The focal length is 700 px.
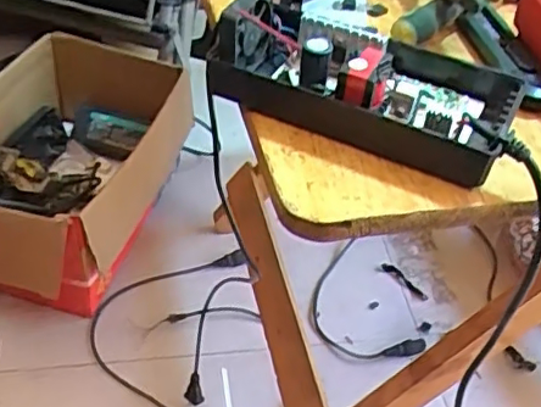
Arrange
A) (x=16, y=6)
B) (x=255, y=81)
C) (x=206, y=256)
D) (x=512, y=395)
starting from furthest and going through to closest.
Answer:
(x=16, y=6), (x=206, y=256), (x=512, y=395), (x=255, y=81)

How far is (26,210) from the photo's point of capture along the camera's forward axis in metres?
0.846

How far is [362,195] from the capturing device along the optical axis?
15.26 inches

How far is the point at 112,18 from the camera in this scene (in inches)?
43.56

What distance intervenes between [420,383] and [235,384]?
0.310m

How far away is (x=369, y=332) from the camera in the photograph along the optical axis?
993mm

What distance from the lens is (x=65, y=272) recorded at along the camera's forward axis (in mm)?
909

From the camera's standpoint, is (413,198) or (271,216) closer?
(413,198)

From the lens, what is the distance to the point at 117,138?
3.795ft

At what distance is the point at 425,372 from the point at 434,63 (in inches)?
13.74

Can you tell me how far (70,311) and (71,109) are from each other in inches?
15.95

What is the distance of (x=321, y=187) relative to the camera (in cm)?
38.8

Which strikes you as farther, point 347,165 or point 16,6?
point 16,6

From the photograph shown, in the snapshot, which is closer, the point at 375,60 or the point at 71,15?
the point at 375,60

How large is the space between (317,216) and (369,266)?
2.387 feet

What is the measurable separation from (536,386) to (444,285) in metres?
0.191

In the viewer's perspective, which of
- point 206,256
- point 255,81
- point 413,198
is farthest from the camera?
point 206,256

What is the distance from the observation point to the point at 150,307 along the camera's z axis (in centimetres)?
99.4

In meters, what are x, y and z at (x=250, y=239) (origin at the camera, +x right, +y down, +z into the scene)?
(-0.028, 0.050, 0.969)

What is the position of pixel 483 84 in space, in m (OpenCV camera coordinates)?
(0.133, -0.074, 0.441)

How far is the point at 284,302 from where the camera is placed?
0.891 m

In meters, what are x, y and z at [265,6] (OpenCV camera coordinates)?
(-0.004, -0.124, 0.443)

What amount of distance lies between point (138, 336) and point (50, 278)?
0.504ft
